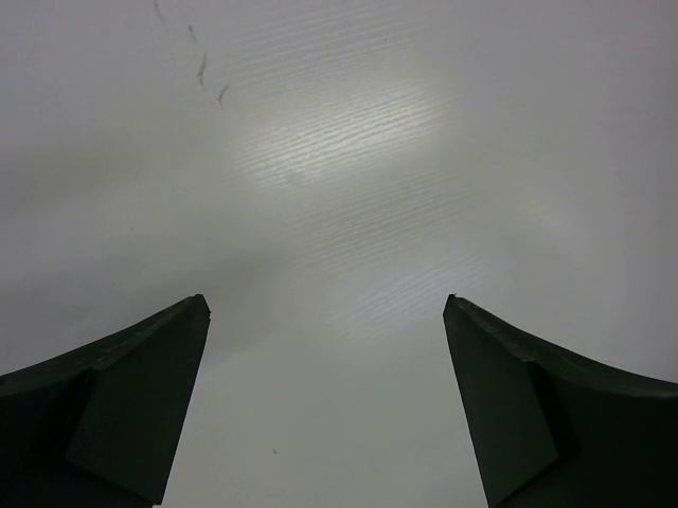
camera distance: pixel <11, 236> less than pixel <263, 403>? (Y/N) Y
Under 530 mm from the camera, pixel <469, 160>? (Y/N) Y
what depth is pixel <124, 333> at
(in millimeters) 106 mm
